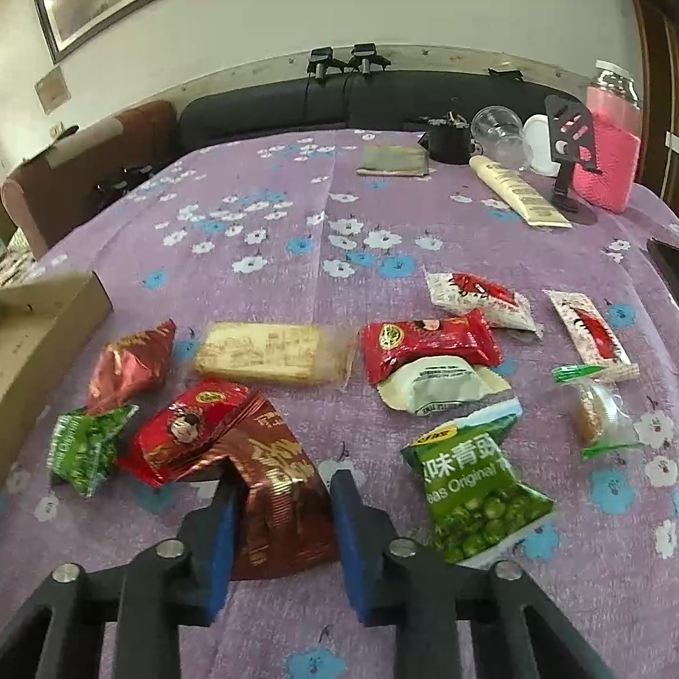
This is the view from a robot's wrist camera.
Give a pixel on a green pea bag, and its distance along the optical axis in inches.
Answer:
(479, 488), 3.9 inches
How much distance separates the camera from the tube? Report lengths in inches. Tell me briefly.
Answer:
9.6 inches, roughly.
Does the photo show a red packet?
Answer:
yes
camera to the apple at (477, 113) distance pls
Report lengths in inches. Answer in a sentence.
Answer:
I'd need a view that shows the apple, and this one doesn't.
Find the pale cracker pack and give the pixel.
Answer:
(271, 353)
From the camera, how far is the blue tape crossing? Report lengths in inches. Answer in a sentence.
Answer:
I can't spot any blue tape crossing.
